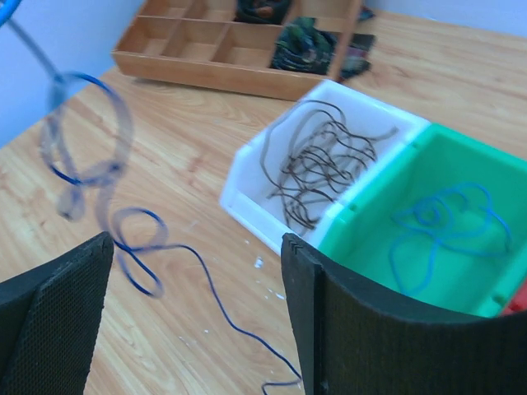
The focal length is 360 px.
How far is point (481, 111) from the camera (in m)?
0.42
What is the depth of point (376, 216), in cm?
33.3
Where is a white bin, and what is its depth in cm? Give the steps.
Position in the image: (373, 117)
Endpoints: (249, 229), (370, 97)
Apparent size = √((370 - 249)² + (229 - 97)²) = 179 px
Real size ≈ 18.5 cm
Distance from the camera = focal length · real size / apparent size = 360 · 18.5 / 179 = 37.2 cm
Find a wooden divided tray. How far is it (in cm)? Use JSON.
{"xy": [184, 45], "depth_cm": 59.2}
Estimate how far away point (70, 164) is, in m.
0.53
